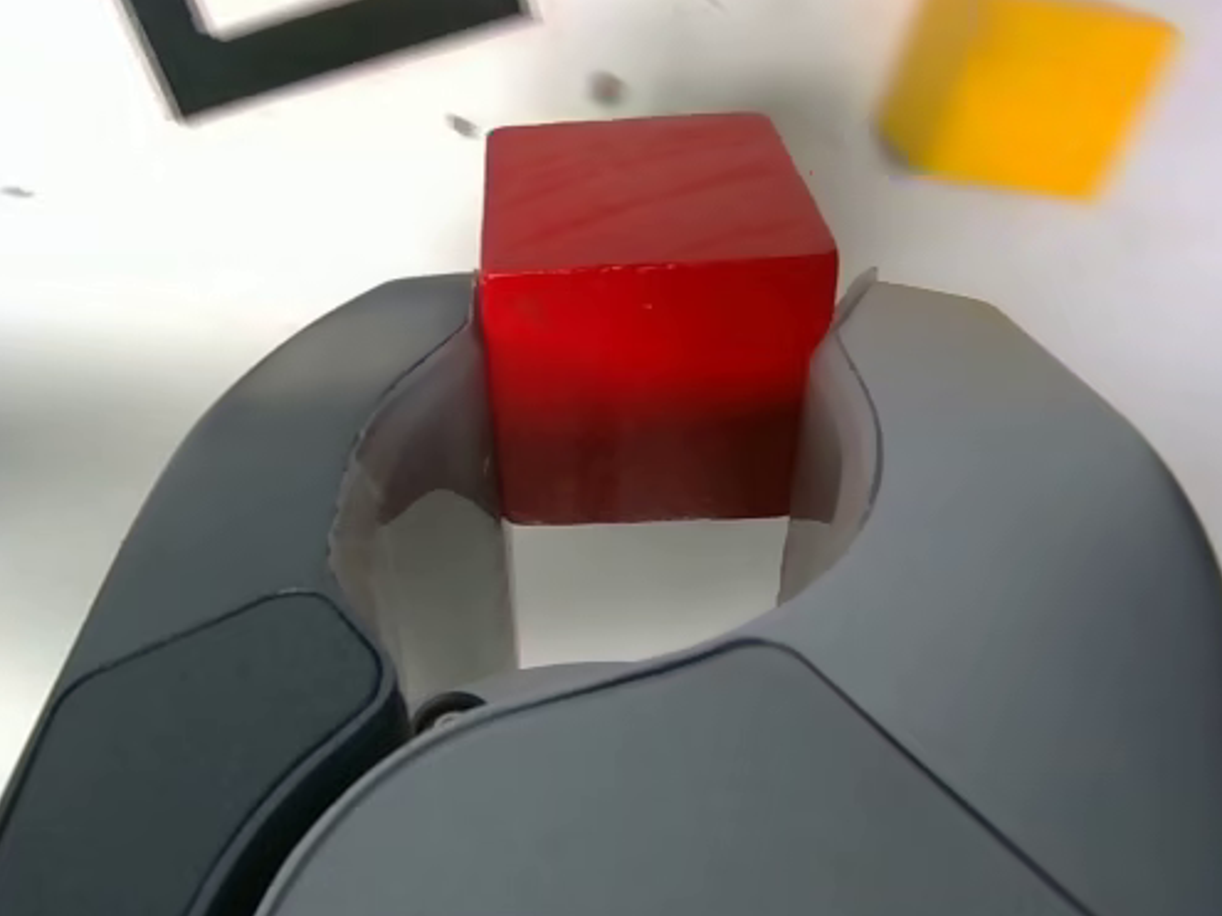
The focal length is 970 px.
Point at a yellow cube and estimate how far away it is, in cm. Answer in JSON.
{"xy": [1023, 82], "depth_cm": 20.2}
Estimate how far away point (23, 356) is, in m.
0.30
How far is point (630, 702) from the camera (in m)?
0.06
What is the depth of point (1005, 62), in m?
0.20
